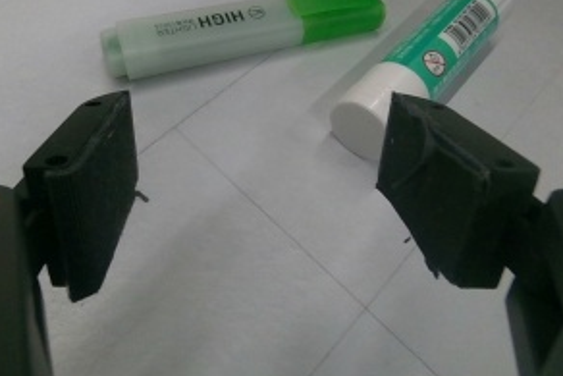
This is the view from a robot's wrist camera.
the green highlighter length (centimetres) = 11.8
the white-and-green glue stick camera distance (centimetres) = 14.8
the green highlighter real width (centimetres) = 2.2
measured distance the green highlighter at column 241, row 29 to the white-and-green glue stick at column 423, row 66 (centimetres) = 7.0
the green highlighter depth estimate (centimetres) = 17.0
